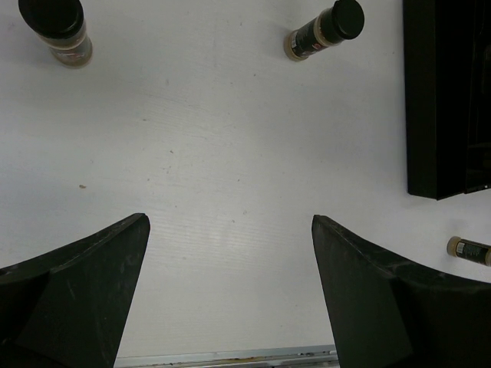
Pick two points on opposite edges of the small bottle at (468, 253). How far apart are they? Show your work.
Real size ≈ 3.5 cm
Opposite edges: (467, 260), (472, 241)
Size in pixels = √((472 − 467)² + (260 − 241)²) = 20 px
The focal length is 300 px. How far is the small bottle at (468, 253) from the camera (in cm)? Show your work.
Depth = focal length × real size / size in pixels = 300 × 3.5 / 20 = 52.5 cm
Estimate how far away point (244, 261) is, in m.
0.418
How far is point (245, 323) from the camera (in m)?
0.431
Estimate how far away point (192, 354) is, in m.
0.407
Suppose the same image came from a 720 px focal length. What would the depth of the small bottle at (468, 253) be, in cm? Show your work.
Depth = focal length × real size / size in pixels = 720 × 3.5 / 20 = 126.0 cm
